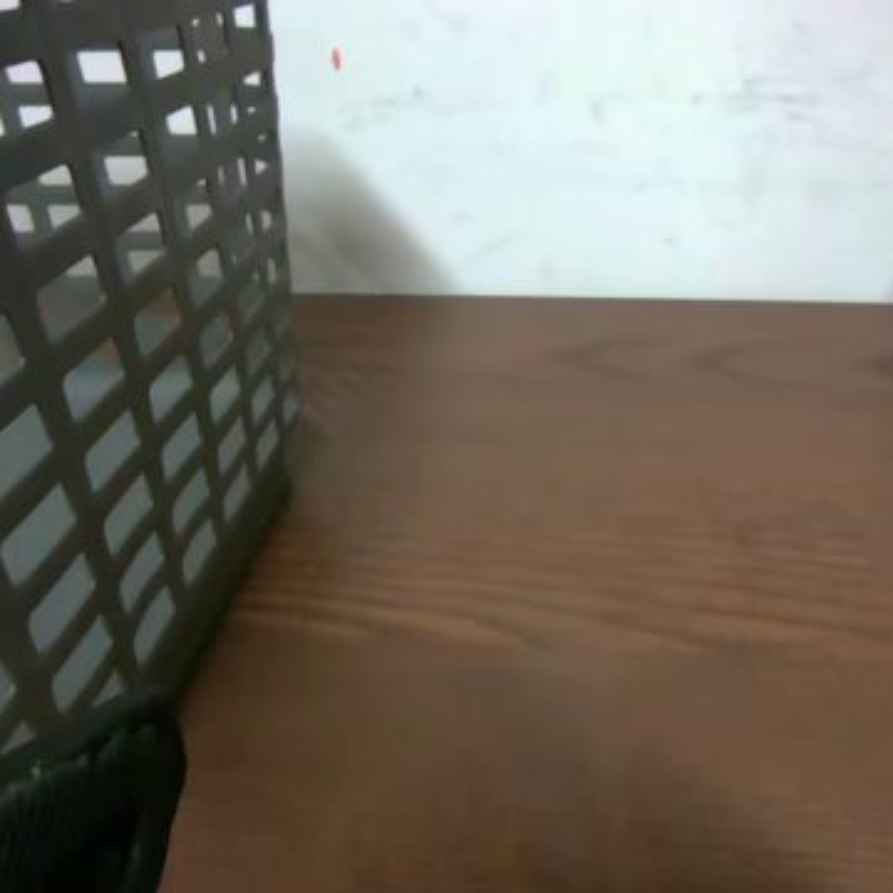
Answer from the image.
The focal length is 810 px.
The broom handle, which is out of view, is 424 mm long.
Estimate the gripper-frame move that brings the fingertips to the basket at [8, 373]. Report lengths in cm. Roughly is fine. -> left: 12, then up: 1, then forward: 10
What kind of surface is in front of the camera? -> It is a brown surface with a wood grain pattern.
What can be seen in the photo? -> A dark grey basket with a grid of holes, a brown wood-grain surface, a white wall with a small red mark, and part of a black gripper are in view.
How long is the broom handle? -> 424 mm
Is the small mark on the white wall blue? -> No, the mark is red.
